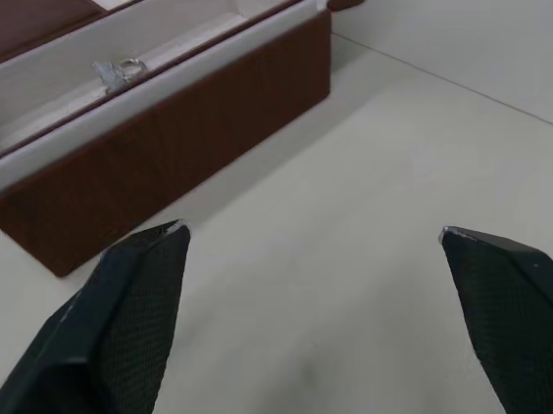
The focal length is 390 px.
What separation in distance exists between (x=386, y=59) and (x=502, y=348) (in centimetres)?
21.4

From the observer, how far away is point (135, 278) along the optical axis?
0.222 ft

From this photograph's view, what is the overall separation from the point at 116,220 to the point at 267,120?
3.51 inches

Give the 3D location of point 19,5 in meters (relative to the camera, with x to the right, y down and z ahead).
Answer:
(-0.133, -0.104, 0.199)

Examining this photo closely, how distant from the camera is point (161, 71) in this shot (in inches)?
6.05

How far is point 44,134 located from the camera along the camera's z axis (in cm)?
13.7

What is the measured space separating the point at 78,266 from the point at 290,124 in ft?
0.422

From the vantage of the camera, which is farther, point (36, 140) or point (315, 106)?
point (315, 106)

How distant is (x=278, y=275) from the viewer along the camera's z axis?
6.32 inches

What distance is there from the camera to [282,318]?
148 mm

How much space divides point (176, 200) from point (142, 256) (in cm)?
11.9

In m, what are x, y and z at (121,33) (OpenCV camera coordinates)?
(-0.077, -0.086, 0.190)

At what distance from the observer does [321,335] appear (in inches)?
5.59

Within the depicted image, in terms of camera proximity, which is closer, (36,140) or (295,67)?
(36,140)

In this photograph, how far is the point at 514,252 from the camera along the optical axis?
0.074m

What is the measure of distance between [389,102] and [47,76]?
17.7 centimetres

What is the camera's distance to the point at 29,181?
134 mm

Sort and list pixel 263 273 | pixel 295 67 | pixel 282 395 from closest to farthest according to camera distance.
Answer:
pixel 282 395 < pixel 263 273 < pixel 295 67

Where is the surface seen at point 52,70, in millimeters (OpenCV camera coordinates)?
(-104, -63, 178)

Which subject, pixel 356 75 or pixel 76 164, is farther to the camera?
pixel 356 75

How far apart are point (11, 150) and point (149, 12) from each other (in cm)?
10.4

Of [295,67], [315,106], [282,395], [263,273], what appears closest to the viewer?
[282,395]

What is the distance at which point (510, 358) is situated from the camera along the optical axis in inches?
2.85
